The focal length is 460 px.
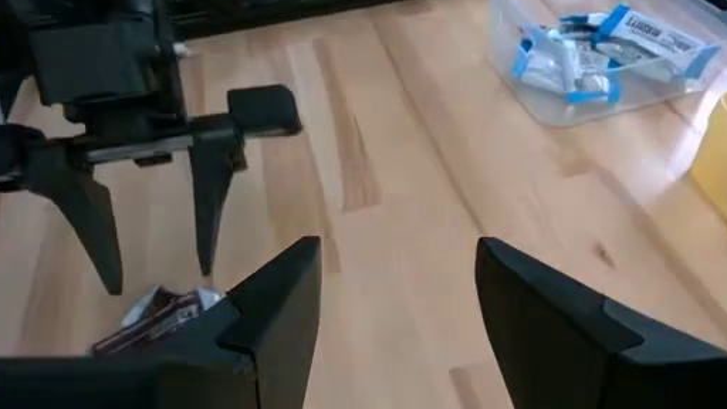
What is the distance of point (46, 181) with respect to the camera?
24.2 centimetres

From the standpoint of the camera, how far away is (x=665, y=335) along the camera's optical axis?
64 millimetres

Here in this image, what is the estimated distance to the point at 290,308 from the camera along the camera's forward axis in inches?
2.93

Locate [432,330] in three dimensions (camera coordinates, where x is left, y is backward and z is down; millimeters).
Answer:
(-42, -286, 77)

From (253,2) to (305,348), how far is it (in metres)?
0.495

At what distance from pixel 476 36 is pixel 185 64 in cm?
30.6

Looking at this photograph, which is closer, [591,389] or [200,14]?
[591,389]

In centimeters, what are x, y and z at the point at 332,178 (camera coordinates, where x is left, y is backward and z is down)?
(2.4, -36.6, -2.1)

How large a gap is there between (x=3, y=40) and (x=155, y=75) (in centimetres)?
36.5

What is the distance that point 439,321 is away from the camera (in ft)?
0.947

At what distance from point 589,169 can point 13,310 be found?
0.425 m

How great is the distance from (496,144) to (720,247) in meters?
0.169

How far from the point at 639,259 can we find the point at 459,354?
0.142m

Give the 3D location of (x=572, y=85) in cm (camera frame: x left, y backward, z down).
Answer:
(-17.6, -38.3, -10.0)

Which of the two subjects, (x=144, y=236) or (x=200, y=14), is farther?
(x=200, y=14)

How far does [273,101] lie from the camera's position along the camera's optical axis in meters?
0.261

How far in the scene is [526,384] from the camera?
0.084 metres

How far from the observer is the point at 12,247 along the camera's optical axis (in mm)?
342

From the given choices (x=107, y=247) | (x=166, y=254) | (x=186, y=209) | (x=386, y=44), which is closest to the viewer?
(x=107, y=247)

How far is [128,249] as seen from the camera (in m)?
0.335

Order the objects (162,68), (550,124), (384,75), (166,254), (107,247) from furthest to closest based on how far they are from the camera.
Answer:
(384,75), (550,124), (166,254), (107,247), (162,68)

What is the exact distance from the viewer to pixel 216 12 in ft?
1.640

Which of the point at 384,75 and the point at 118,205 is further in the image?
the point at 384,75
